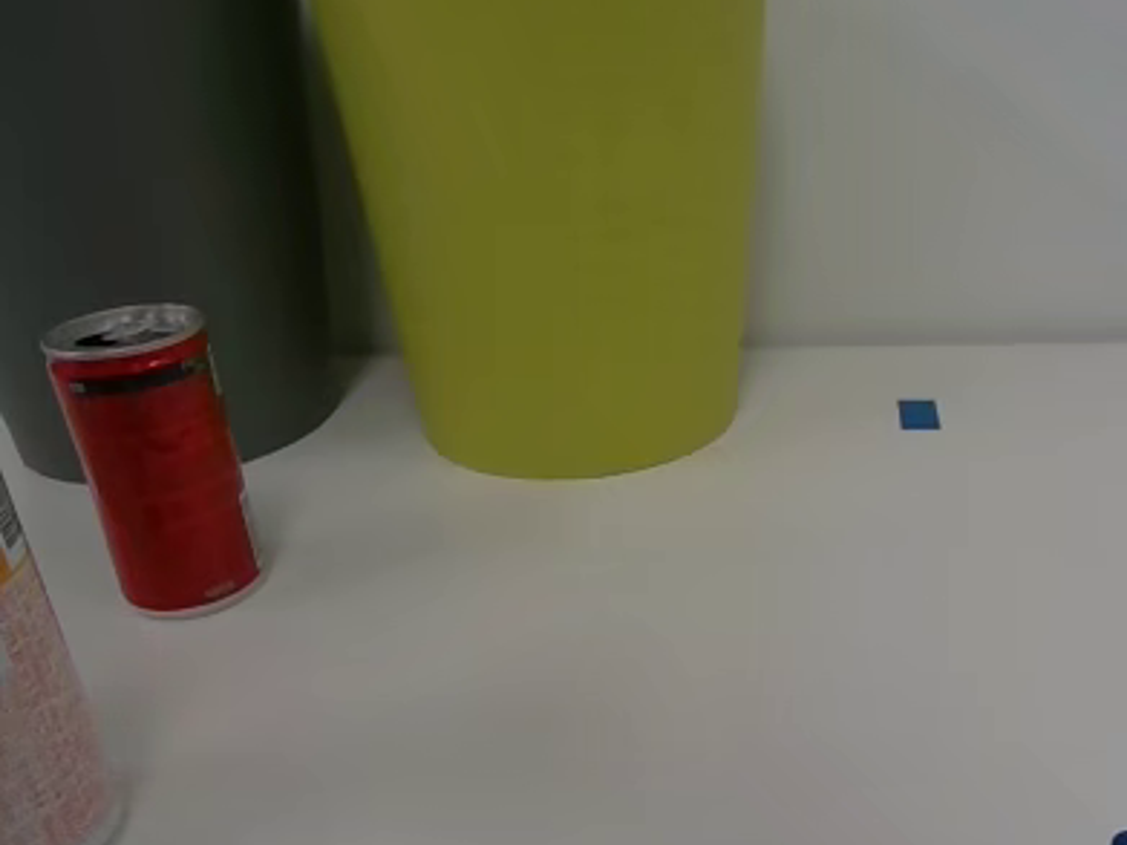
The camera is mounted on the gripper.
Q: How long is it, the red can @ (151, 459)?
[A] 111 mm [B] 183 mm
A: A
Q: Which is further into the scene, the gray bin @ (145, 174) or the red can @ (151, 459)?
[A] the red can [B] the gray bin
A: B
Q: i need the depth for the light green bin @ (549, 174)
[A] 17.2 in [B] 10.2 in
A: A
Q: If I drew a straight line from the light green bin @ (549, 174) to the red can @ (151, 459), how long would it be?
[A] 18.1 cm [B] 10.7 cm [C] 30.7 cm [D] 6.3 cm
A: A
